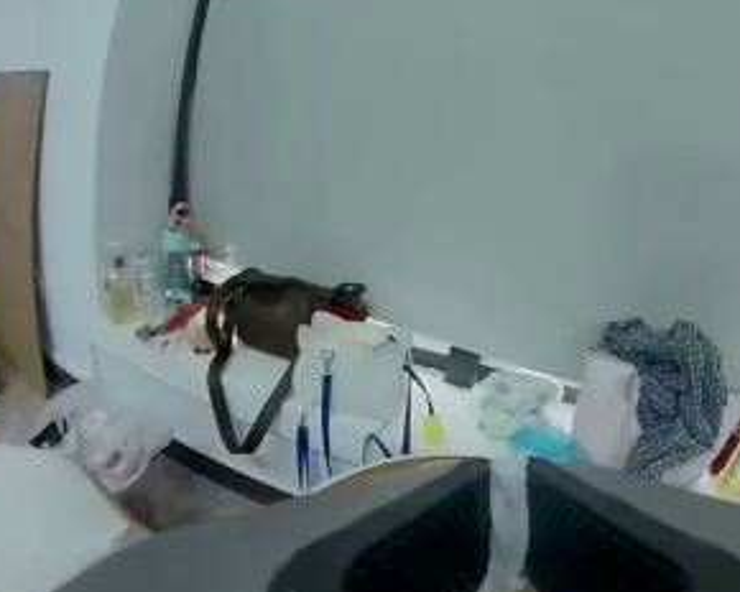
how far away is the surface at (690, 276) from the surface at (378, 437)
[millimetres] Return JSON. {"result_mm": 728}
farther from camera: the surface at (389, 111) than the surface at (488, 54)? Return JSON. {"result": true}
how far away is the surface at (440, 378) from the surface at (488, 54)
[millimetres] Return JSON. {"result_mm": 762}
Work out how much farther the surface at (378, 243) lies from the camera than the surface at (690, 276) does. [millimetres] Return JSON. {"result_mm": 297}
